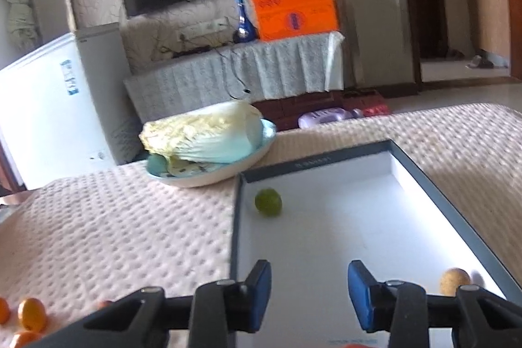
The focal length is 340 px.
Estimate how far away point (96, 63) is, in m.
1.55
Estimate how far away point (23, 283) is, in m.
0.31
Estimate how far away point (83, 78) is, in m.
1.45
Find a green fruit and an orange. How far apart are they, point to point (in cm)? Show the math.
Green fruit: pixel (269, 202), depth ≈ 35.9 cm
Orange: pixel (31, 311), depth ≈ 23.3 cm
Gap across the image ≈ 25.2 cm
Depth gap = 35.9 − 23.3 = 12.6 cm
Straight-line distance = √(gap across the image² + depth gap²) = √(25.2² + 12.6²) = 28.2 cm
